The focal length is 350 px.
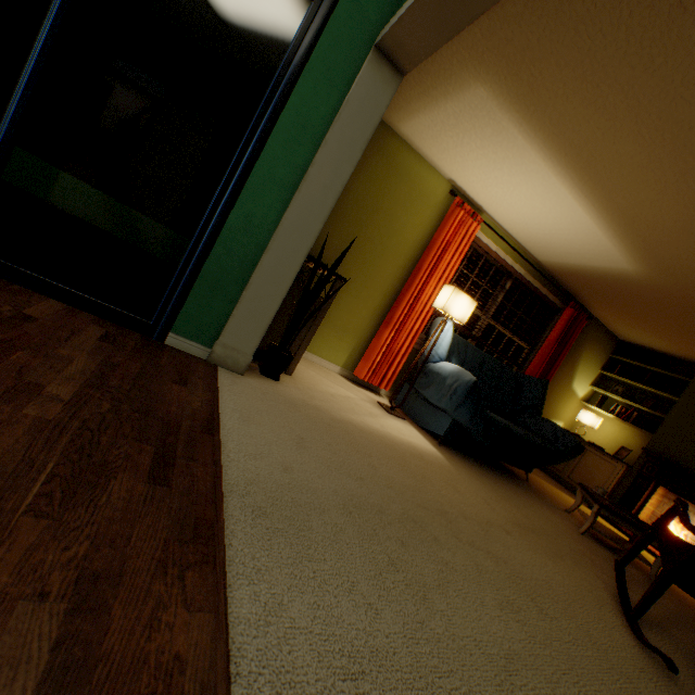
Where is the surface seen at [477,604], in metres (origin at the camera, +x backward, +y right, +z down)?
(-1.33, 0.50, 0.99)

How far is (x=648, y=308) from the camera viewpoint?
13.7 feet

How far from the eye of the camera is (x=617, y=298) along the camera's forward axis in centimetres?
435

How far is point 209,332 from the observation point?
2.17m

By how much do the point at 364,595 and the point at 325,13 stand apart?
2.69 metres

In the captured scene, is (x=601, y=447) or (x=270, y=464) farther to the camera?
(x=601, y=447)

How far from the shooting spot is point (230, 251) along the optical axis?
207cm

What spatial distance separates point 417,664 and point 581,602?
4.85ft

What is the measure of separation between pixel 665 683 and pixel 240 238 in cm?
299

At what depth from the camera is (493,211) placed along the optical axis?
3.96 metres

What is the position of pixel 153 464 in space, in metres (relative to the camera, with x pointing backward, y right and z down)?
(-1.11, -0.62, 0.37)

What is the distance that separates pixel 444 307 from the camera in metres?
3.46

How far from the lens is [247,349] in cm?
227

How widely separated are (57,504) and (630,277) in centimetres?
483

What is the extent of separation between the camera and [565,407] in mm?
5820

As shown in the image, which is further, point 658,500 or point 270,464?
point 658,500

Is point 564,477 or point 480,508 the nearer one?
point 480,508

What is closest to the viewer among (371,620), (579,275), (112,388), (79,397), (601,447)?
(371,620)

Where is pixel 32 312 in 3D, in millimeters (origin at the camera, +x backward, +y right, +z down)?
(-1597, -1449, -162)

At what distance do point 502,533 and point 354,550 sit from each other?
1372 mm

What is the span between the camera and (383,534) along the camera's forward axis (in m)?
1.44

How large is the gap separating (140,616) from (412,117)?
12.2 ft

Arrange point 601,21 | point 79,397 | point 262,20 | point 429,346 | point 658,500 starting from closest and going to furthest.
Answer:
point 79,397
point 601,21
point 262,20
point 429,346
point 658,500
